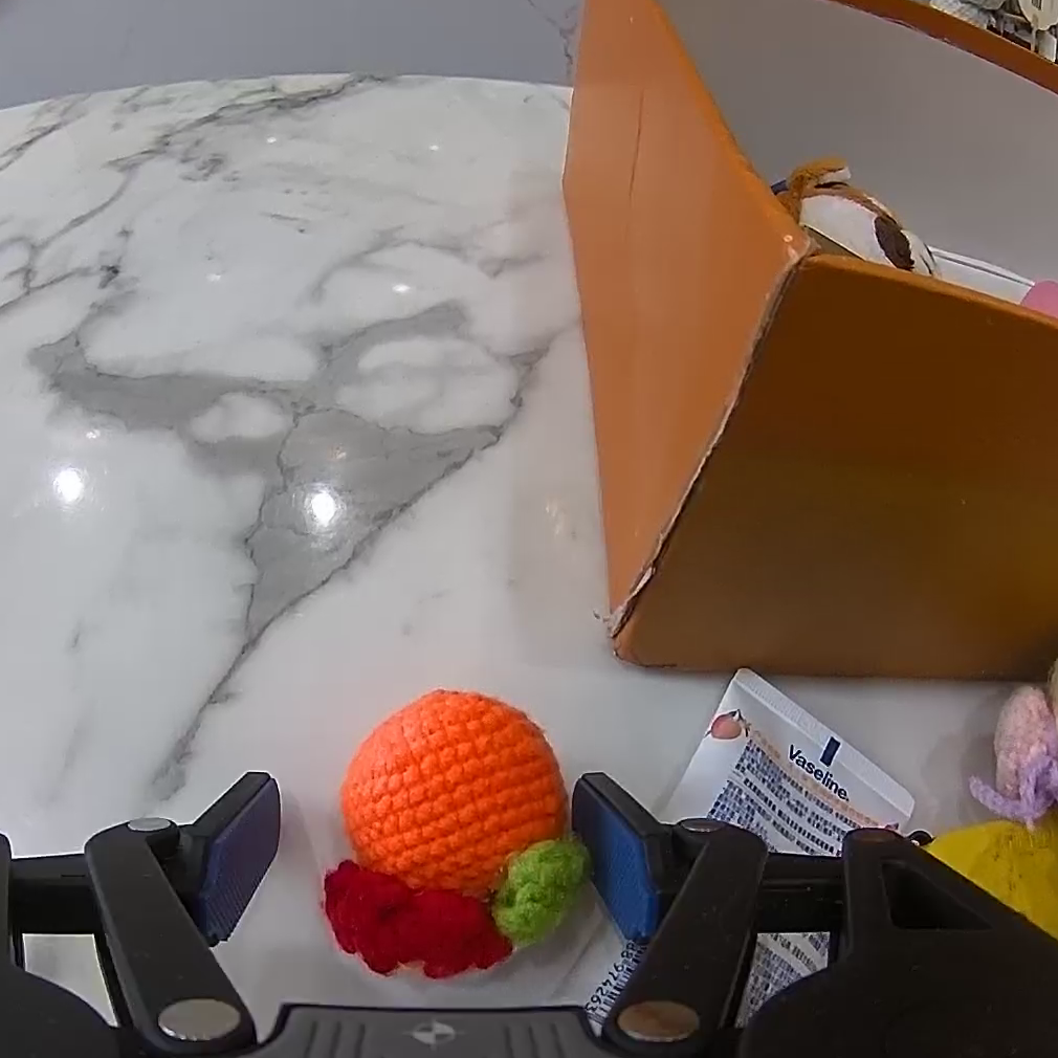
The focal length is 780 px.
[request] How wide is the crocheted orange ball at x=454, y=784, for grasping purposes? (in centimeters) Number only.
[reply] 4
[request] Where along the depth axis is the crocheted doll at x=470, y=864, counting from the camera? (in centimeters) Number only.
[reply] 12
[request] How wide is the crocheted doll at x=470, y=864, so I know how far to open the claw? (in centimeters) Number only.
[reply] 4
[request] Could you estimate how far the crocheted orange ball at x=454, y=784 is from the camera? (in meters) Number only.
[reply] 0.13
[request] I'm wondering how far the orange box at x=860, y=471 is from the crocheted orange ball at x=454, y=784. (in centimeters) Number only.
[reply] 8
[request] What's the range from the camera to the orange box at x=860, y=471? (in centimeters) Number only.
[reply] 11
